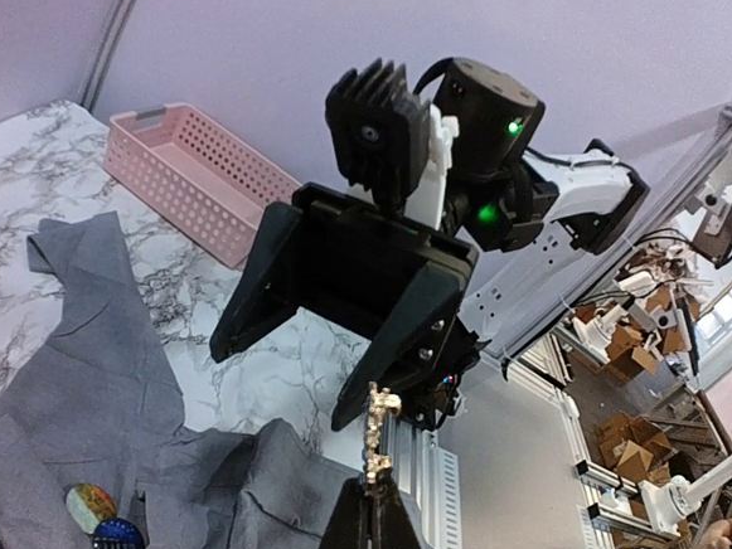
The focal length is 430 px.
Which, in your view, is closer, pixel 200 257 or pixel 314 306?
pixel 314 306

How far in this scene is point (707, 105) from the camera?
1.907ft

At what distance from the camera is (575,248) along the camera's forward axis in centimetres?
49.7

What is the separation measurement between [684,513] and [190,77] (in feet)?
4.654

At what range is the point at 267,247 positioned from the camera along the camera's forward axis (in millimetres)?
195

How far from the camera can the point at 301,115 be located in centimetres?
68.7

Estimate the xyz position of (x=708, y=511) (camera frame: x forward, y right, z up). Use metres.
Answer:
(1.920, 2.278, -1.580)

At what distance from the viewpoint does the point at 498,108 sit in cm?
21.7

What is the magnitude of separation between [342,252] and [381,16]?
548 mm

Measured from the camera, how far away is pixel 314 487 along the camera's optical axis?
0.410 meters

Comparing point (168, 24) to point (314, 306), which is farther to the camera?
point (168, 24)

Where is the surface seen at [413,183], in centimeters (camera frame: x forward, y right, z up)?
(17.7, 2.0, 3.8)

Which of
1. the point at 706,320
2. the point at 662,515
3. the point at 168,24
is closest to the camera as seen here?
the point at 168,24

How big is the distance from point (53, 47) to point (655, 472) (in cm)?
340.3

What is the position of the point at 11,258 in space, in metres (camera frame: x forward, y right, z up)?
(0.364, -0.390, 0.018)

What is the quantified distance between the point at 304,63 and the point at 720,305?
491.6 cm

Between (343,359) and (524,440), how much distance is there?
41.3 cm

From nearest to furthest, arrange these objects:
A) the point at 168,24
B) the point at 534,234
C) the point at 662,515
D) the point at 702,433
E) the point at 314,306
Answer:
1. the point at 314,306
2. the point at 534,234
3. the point at 168,24
4. the point at 662,515
5. the point at 702,433

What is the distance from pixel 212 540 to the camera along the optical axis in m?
0.295

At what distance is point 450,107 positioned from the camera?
0.228m

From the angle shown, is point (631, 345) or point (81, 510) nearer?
point (81, 510)

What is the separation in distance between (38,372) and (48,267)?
0.131 metres

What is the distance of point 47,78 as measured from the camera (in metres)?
0.529
